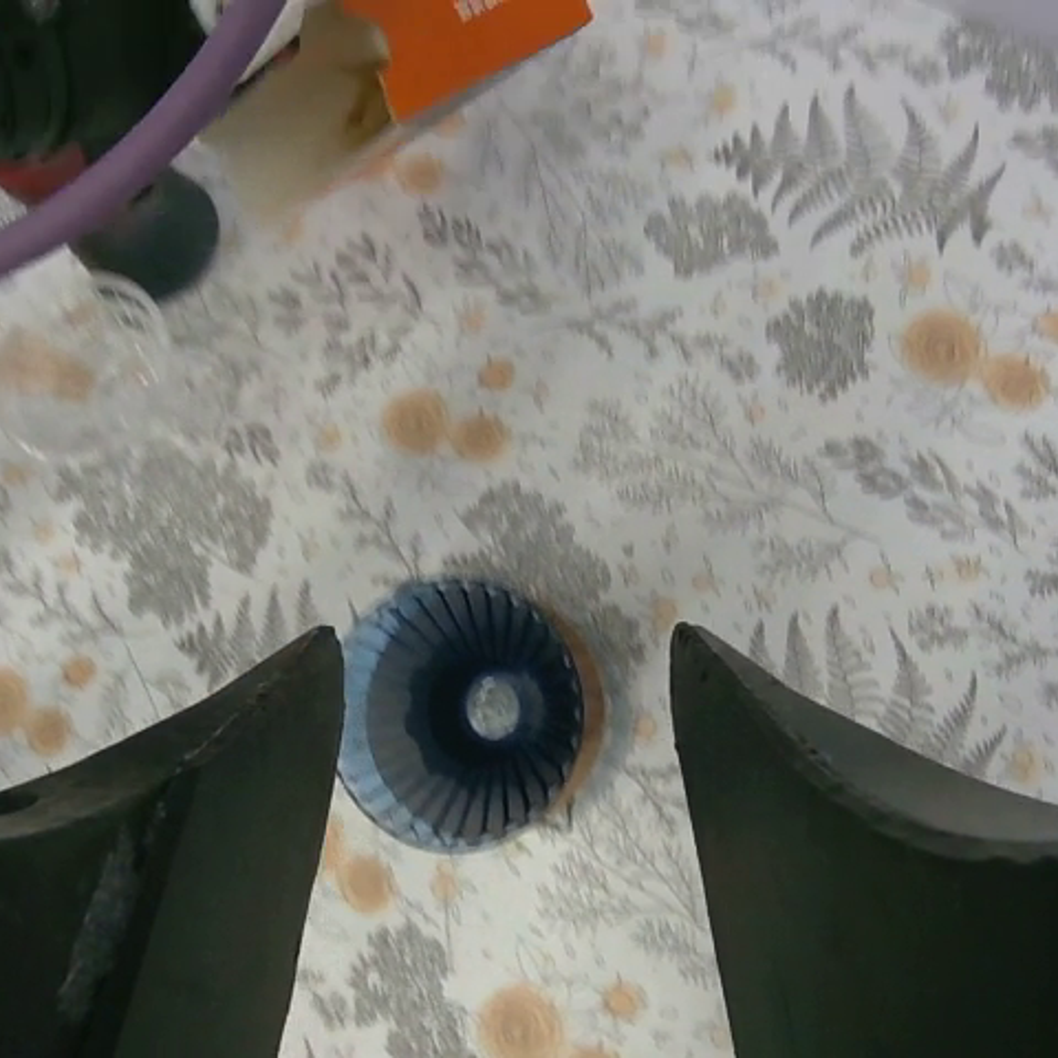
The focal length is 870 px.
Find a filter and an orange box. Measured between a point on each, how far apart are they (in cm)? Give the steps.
Filter: at (466, 706), depth ≈ 37.9 cm
Orange box: at (382, 67), depth ≈ 31.2 cm
Difference in the image plane ≈ 24.7 cm
Depth difference = 37.9 - 31.2 = 6.7 cm
Total distance = sqrt(difference in the image plane^2 + depth difference^2) = sqrt(24.7^2 + 6.7^2) = 25.6 cm
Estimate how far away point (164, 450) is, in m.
0.53
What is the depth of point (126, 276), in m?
0.53
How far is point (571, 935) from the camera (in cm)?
43.2
